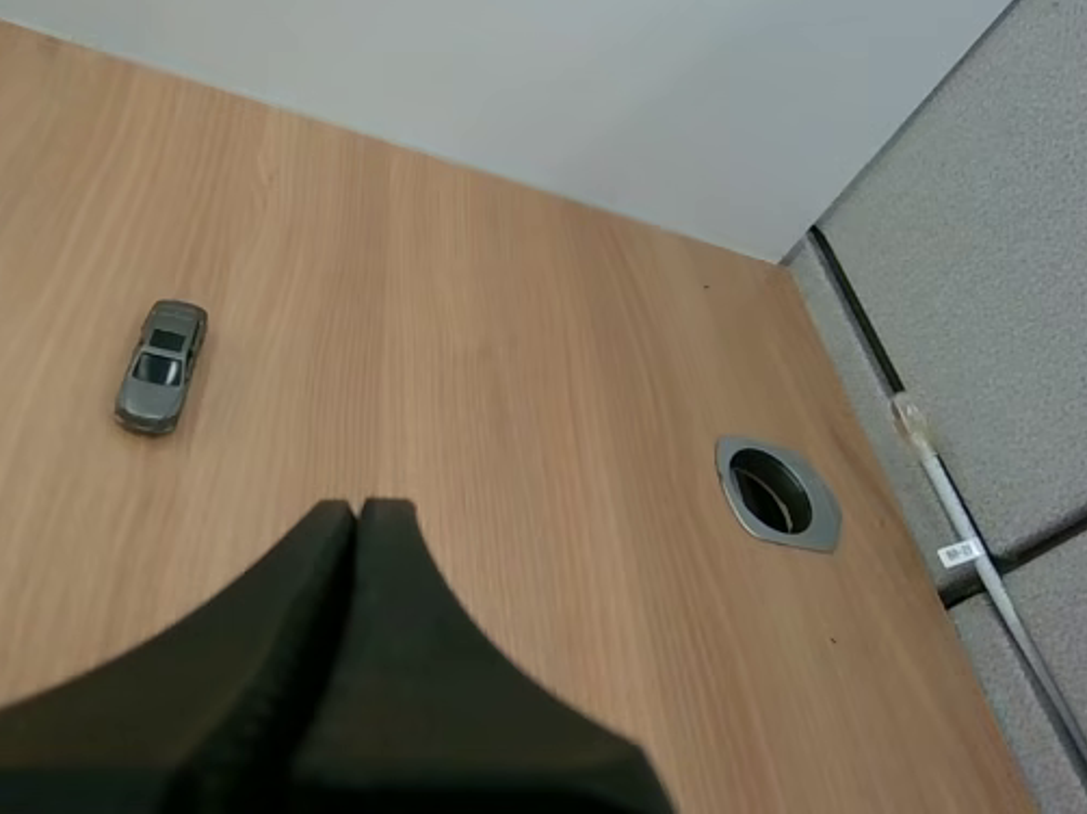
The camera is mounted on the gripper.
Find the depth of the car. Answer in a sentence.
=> It's about 34.7 centimetres away.
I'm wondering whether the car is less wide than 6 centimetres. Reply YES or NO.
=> YES
